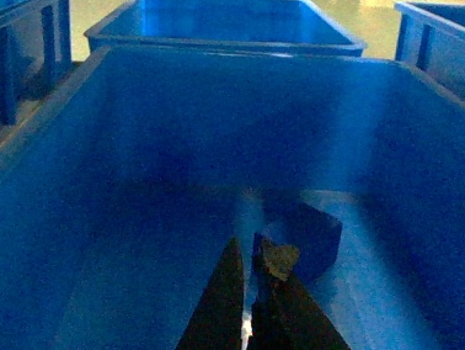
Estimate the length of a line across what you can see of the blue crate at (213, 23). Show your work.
Real span ~ 32.3 cm
Opposite edges: (100, 21), (341, 26)
Span in pixels = sqrt((341 - 100)**2 + (26 - 21)**2) = 241 px
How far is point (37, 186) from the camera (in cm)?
30.0
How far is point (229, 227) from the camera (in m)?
0.505
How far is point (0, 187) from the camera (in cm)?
24.4
